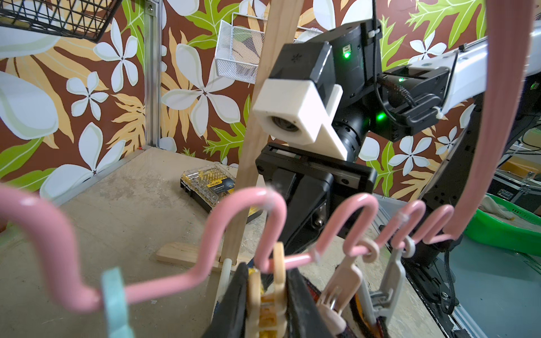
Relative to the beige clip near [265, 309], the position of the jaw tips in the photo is higher.
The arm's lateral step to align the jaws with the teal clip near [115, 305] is 4.1cm left.
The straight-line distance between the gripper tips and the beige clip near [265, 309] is 1.6cm.
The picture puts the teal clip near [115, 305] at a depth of 5.1cm.
